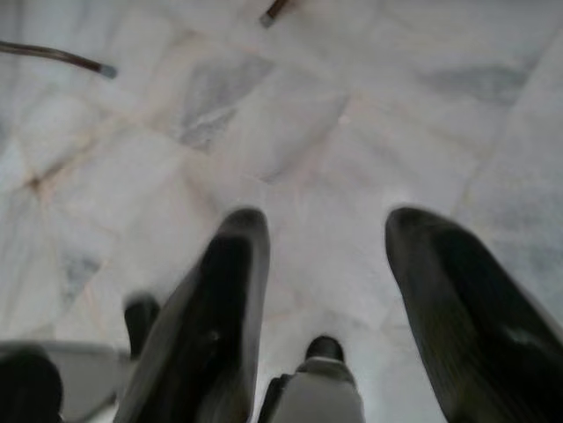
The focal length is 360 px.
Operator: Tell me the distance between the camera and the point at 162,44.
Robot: 84.7 cm
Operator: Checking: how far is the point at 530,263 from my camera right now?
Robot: 61.6 cm
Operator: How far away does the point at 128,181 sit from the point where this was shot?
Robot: 76.2 cm
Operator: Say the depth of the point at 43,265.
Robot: 74.5 cm
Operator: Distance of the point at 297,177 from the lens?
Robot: 70.5 cm
